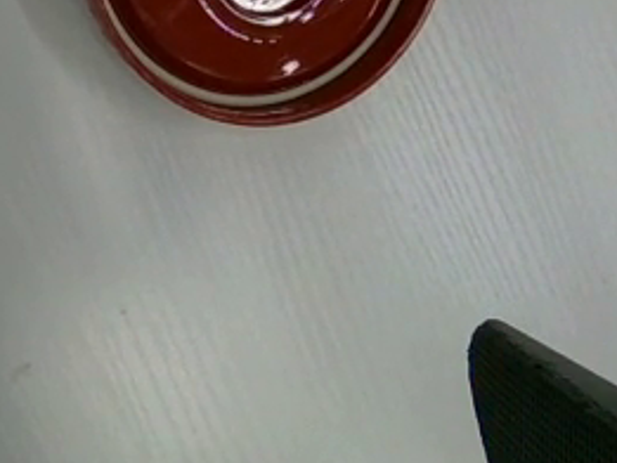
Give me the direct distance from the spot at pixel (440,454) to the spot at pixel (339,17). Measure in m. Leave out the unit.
0.160

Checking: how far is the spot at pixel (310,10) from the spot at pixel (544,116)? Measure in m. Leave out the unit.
0.099

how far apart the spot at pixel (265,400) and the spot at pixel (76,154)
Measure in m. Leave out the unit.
0.105

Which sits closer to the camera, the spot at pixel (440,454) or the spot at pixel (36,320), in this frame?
spot at pixel (36,320)

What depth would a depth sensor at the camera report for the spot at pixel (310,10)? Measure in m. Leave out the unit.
0.288

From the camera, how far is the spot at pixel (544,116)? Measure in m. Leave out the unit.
0.337

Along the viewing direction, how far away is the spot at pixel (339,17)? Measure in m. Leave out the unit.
0.292

